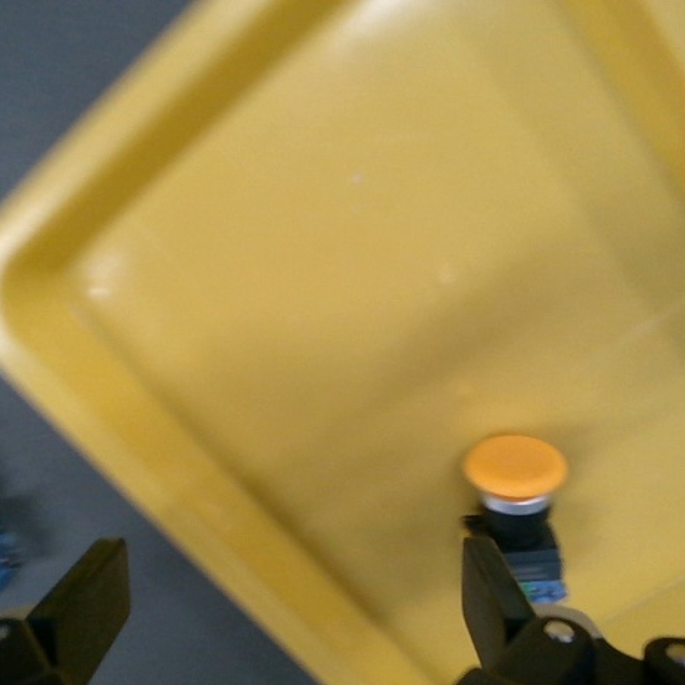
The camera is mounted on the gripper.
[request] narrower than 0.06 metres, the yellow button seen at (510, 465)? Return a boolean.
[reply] true
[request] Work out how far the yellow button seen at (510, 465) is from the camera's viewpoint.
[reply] 0.230 metres
